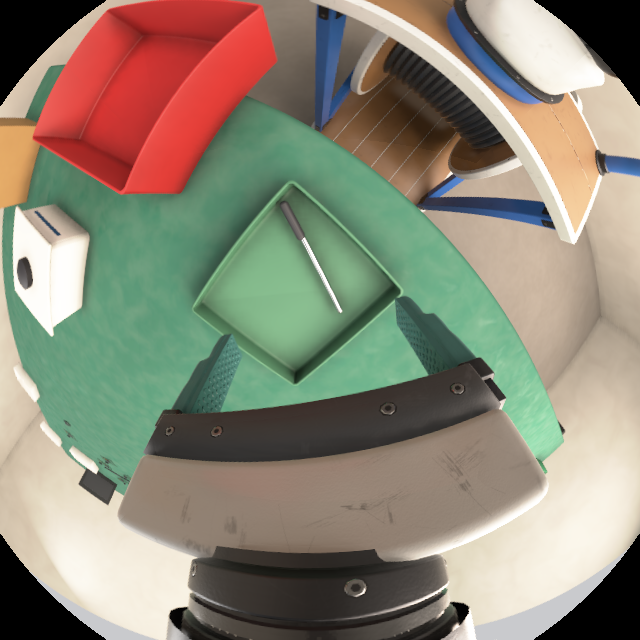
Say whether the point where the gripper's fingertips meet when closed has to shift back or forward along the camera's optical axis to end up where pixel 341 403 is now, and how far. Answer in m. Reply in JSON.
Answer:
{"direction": "back", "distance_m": 0.091}

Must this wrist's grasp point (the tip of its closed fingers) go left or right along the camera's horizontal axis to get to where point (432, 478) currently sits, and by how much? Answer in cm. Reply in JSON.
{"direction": "right", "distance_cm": 2.7}

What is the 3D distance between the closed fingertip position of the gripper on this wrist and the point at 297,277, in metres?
0.170

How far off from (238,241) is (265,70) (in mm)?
247

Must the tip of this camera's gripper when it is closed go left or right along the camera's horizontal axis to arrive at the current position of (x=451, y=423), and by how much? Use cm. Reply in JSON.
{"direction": "right", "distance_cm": 3.6}

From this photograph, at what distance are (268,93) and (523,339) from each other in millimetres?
2216

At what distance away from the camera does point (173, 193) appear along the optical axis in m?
0.231

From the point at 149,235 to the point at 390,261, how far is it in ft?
1.189

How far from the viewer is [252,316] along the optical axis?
33.2 centimetres

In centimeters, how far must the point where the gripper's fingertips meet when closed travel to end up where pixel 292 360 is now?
22.8

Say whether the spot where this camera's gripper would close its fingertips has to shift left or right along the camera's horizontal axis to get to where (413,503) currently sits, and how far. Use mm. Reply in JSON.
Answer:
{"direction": "right", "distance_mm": 22}

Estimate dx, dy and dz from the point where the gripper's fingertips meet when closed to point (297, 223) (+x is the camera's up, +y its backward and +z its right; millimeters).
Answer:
(121, -108, -23)

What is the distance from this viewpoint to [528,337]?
1282 mm

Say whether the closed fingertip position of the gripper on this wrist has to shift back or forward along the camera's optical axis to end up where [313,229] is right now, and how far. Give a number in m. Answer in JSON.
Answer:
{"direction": "forward", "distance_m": 0.127}

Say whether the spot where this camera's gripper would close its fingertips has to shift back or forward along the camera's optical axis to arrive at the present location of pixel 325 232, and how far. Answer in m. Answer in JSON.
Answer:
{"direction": "forward", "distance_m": 0.129}

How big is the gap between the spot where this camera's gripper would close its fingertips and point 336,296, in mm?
170

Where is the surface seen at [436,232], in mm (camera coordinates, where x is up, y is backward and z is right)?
(124, -285, 165)

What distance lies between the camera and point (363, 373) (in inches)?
15.38

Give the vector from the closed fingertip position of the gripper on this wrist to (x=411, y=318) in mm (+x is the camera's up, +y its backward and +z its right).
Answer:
(7, 35, 53)

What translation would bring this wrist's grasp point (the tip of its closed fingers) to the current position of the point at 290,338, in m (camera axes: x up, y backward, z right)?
(-0.022, -0.198, -0.041)
